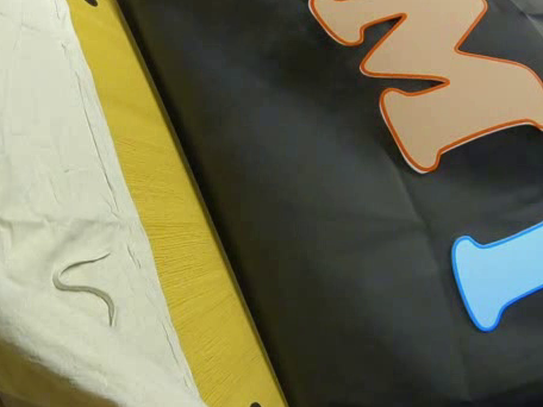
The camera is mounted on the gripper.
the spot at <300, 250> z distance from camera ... 0.568 meters
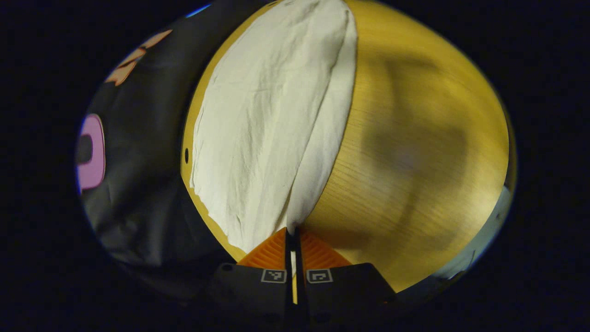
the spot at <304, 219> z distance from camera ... 0.143 meters
